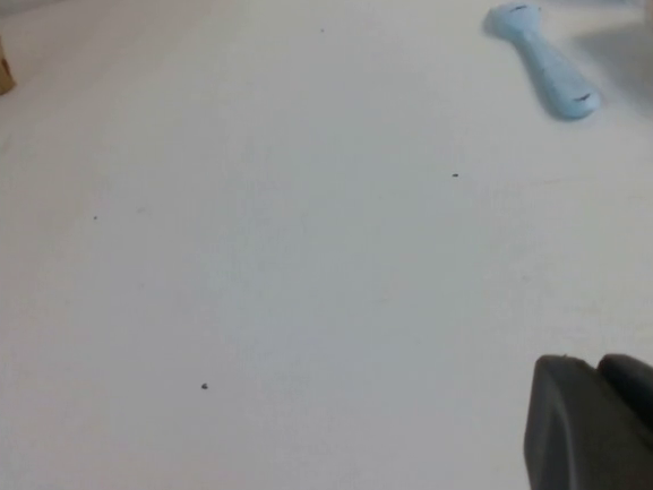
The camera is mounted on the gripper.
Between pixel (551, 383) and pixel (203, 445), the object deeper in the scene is pixel (203, 445).
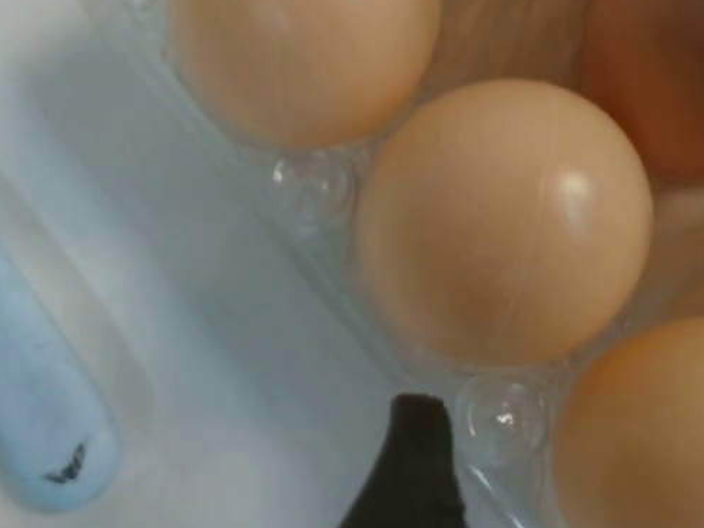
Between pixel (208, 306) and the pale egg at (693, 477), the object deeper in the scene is pixel (208, 306).
